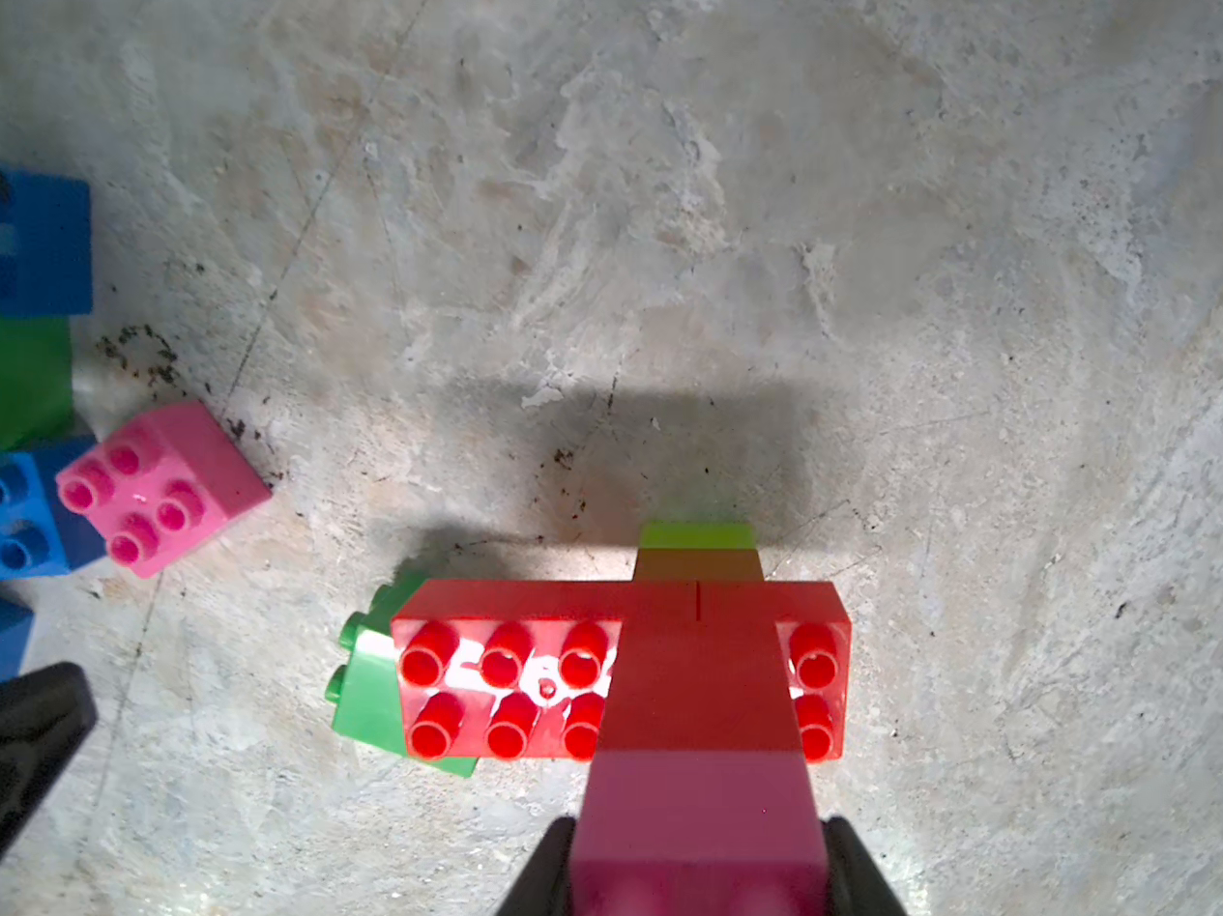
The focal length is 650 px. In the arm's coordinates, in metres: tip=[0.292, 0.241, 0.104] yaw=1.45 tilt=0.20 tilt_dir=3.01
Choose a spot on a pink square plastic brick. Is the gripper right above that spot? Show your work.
Pink square plastic brick: pixel (693, 911)
Where the gripper would land: (689, 854)
Offset right in the image ≈ 0.000 m
Offset up in the image ≈ 0.006 m, ignoring height (the point only appears below the landing spot because of the viewpoint)
Image right, in the arm's axes = (cos(yaw), sin(yaw)) = (cos(1.45), sin(1.45)) = (0.121, 0.993)
Image up, in the arm's axes = (-sin(yaw), cos(yaw)) = (-0.993, 0.121)
Move = offset right × image right + offset up × image up = 0.000 × (0.121, 0.993) + 0.006 × (-0.993, 0.121) = (-0.006, 0.001) m
Goal = tip + move = (0.292, 0.241) + (-0.006, 0.001) = (0.286, 0.242) m
Length of the move = √((-0.006)² + 0.001²) = 0.006 m
Lined up (within 0.02 m)? 0.006 < 0.02, so yes
